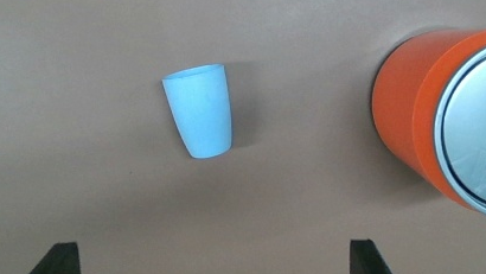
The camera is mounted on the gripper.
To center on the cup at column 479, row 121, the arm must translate right.
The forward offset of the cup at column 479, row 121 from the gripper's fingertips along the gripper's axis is 23.4 cm.
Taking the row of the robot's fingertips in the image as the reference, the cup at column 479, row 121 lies above it.
